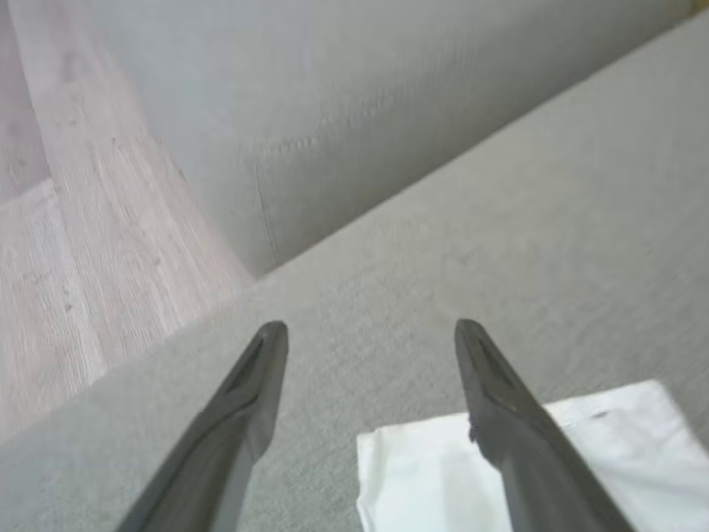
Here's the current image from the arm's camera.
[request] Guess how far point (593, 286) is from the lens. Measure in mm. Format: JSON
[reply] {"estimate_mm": 181}
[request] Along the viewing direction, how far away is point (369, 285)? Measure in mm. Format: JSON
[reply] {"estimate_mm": 212}
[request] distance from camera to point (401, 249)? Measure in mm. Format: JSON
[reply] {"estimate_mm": 222}
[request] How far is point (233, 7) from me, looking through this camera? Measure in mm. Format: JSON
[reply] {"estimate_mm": 390}
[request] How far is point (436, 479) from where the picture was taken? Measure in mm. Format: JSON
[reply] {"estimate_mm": 148}
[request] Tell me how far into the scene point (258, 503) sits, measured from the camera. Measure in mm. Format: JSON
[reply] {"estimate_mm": 159}
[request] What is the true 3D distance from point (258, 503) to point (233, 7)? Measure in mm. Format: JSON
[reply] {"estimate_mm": 403}
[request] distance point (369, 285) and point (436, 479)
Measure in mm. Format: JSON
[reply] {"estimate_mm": 97}
